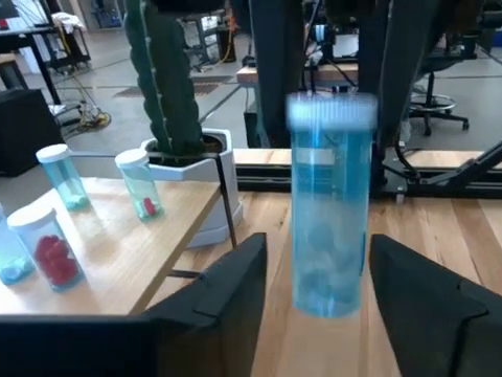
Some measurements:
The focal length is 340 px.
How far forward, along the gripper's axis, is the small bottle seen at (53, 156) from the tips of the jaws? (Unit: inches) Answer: 8.0
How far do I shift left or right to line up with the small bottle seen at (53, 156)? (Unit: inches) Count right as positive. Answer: -9.1
